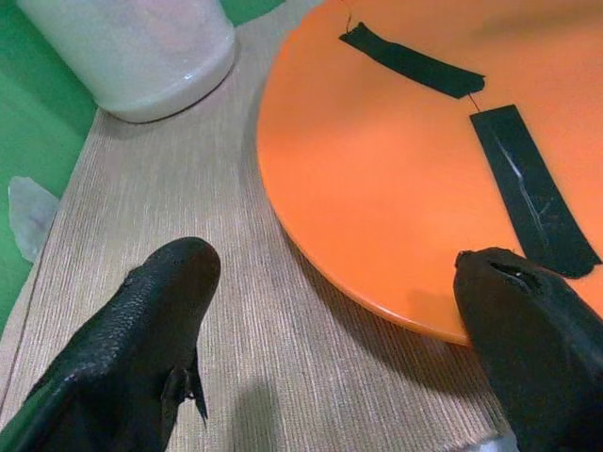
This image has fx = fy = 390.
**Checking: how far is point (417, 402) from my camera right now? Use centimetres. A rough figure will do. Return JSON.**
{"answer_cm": 11}

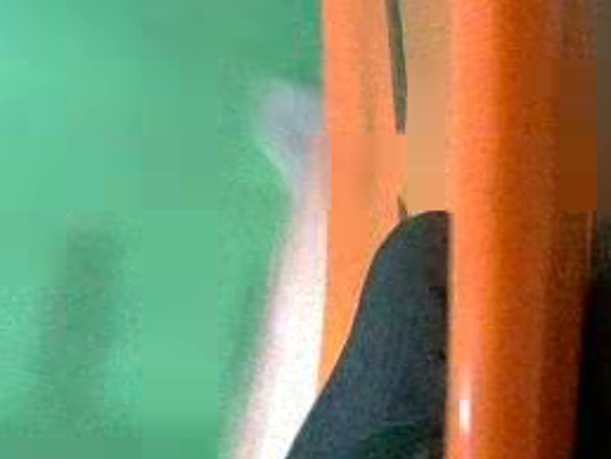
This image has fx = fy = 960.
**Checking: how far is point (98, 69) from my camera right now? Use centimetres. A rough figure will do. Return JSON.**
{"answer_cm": 41}

